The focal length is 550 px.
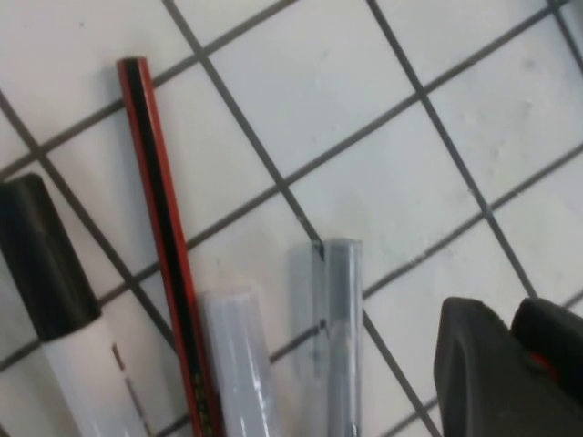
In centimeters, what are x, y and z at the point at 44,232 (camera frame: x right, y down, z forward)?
(-5.6, 0.1, 12.8)

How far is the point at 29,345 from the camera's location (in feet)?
0.462

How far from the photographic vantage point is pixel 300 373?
0.509 ft

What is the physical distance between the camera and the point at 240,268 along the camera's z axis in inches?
5.88

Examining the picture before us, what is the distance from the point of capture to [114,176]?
0.464 feet

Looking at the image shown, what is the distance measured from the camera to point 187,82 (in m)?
0.143

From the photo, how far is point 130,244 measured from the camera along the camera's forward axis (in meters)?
0.144

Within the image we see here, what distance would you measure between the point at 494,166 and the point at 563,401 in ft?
0.323

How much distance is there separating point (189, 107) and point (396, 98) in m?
0.057

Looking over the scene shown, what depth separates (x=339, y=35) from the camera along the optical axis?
0.490ft

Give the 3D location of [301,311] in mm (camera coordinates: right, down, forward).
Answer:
(5, 24, 154)

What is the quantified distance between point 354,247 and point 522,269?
0.182ft

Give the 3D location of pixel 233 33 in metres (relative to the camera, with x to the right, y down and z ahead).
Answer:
(-0.014, -0.050, 0.144)

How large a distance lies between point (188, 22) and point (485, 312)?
3.93 inches

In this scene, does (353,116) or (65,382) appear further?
(353,116)

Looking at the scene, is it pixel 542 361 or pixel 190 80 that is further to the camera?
pixel 190 80

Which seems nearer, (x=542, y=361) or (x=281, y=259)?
(x=542, y=361)

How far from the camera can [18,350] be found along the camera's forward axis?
14.0 cm

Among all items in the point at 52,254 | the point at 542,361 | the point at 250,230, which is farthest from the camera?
the point at 250,230

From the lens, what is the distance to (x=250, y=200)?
0.487ft

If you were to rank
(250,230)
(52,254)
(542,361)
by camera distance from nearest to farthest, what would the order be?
(542,361) → (52,254) → (250,230)

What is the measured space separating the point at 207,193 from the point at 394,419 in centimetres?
8.5
